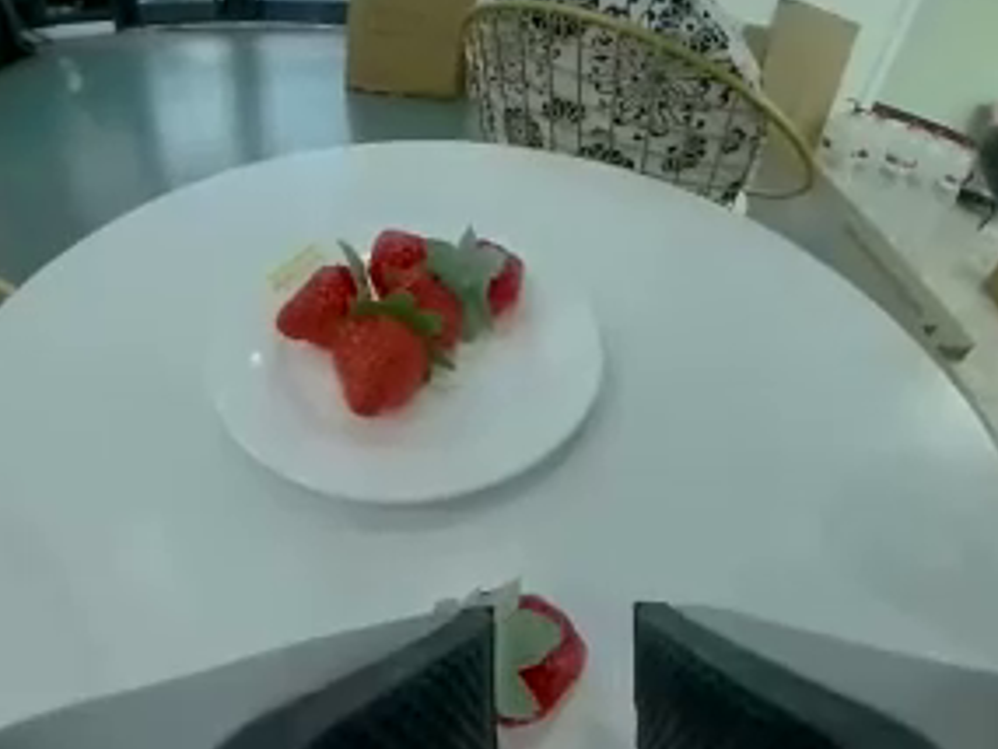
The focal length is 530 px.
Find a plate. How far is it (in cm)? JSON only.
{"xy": [488, 453], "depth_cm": 17.3}
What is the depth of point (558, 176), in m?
0.349
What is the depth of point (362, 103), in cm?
213.1
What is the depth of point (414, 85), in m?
2.115
